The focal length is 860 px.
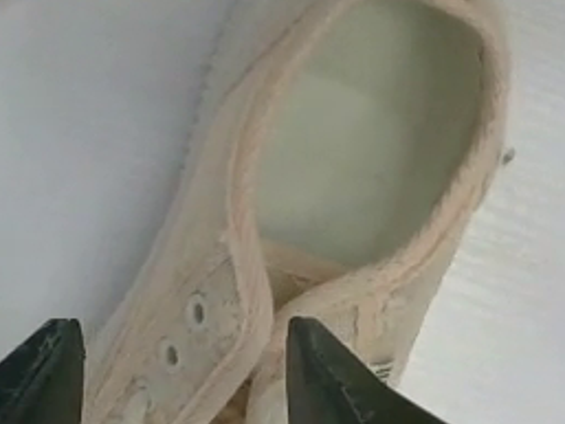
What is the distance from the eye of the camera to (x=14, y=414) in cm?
9.6

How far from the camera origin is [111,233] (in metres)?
0.270

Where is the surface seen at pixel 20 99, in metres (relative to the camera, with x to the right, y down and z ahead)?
(-0.082, -0.035, 0.262)

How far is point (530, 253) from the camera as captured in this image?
0.284 meters

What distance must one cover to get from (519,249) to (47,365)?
19.9 cm

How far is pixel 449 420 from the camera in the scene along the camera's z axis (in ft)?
0.950

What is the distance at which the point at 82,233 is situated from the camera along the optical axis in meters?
0.269

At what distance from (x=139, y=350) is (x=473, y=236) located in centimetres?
12.1

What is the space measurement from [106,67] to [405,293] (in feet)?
0.390

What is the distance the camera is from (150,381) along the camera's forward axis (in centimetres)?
21.2

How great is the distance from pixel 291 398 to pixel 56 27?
158mm

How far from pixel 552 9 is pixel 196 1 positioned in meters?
0.108

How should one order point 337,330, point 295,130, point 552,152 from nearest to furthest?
point 337,330 < point 295,130 < point 552,152

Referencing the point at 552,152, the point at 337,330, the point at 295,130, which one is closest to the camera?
the point at 337,330

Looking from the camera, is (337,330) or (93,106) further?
(93,106)

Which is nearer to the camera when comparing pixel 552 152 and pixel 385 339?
pixel 385 339

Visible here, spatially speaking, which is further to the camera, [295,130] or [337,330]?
[295,130]

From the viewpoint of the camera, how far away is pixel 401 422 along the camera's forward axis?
0.098 meters

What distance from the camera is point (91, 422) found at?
8.24 inches

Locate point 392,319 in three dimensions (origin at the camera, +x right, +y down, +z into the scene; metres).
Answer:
(0.025, 0.026, 0.208)

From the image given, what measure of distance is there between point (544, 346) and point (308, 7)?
147 millimetres

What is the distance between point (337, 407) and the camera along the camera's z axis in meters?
0.103

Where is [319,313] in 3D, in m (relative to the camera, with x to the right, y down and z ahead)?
(0.008, 0.023, 0.199)
